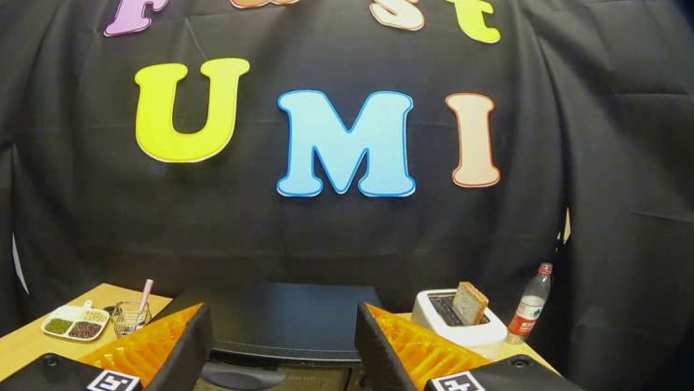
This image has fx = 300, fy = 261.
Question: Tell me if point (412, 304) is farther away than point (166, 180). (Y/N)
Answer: Y.

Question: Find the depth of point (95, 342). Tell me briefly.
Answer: Close to 373 millimeters.

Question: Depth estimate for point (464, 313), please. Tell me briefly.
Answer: Close to 463 millimeters.

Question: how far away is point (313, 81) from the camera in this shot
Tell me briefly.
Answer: 679 millimeters, roughly.

